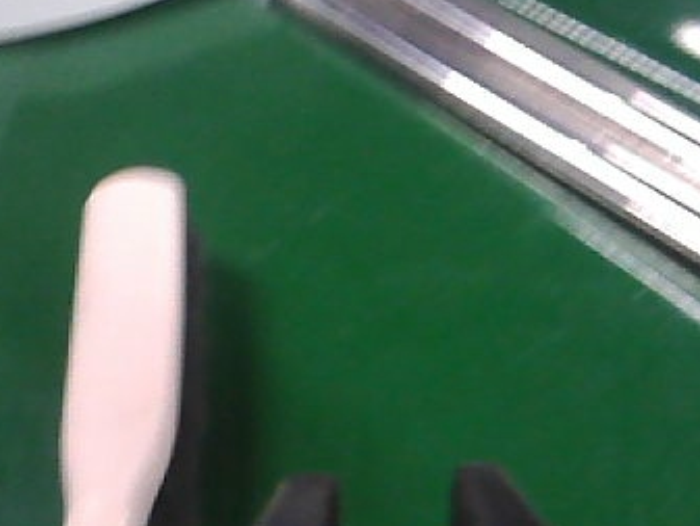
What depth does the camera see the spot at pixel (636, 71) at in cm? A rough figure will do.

52cm

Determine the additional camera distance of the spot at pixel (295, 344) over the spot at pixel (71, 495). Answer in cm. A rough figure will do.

11cm

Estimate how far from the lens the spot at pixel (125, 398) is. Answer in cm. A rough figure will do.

34cm

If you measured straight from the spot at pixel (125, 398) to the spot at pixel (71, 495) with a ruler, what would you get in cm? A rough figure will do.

4cm

